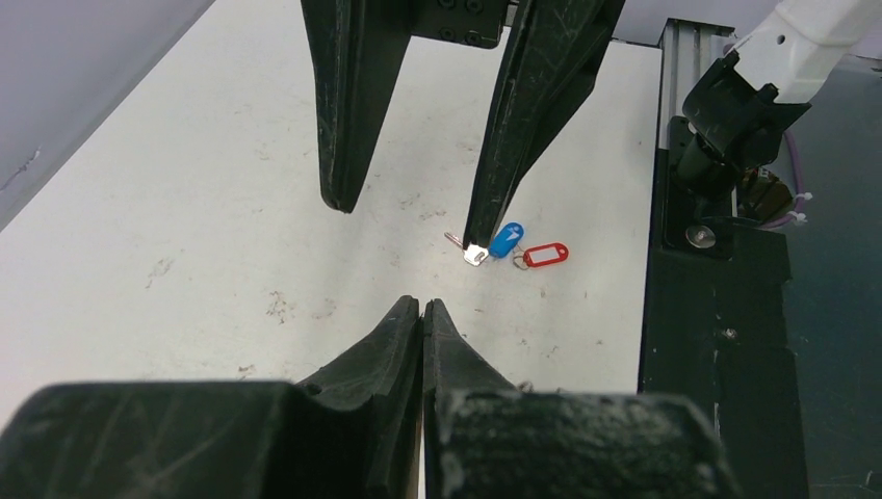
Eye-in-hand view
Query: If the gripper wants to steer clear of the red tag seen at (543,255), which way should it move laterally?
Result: Left
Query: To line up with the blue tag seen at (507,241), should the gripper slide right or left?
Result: Right
